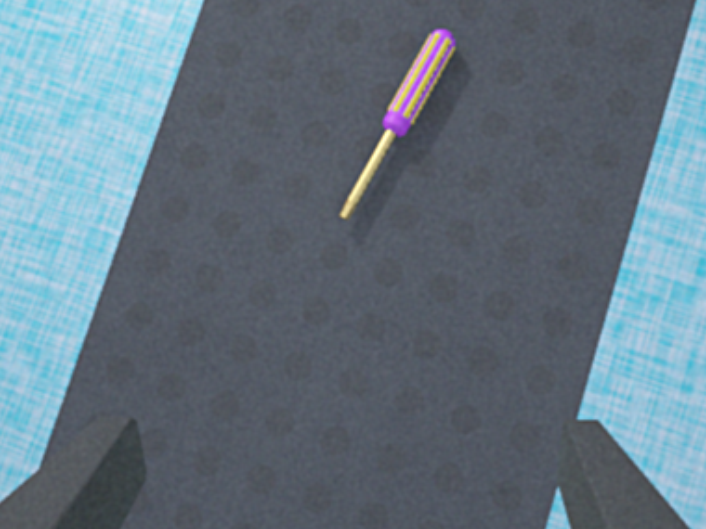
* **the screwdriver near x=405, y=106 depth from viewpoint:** 40 centimetres
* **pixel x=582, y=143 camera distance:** 39 centimetres
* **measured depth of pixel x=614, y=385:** 37 centimetres
